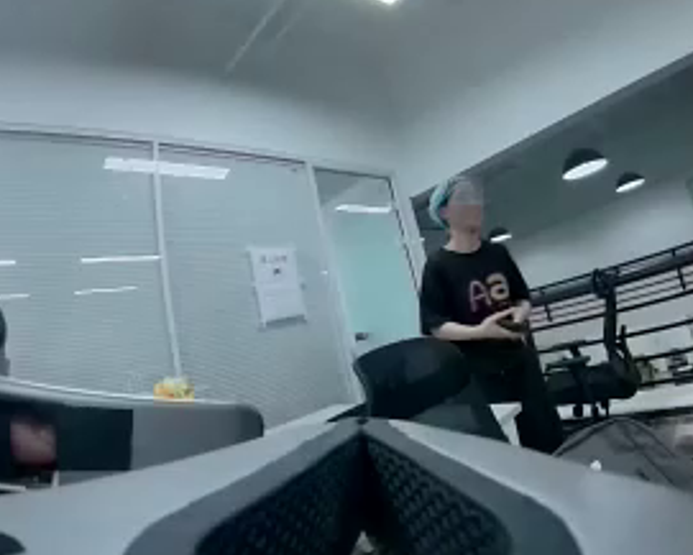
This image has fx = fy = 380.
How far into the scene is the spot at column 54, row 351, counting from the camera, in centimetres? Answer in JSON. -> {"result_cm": 157.6}
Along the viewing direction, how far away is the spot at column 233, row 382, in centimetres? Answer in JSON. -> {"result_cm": 208.6}
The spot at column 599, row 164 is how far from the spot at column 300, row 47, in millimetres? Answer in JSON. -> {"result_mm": 3329}
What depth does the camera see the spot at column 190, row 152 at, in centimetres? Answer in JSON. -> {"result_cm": 220.2}
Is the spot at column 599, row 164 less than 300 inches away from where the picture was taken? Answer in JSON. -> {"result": true}
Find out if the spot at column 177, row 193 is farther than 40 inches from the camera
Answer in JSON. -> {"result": true}
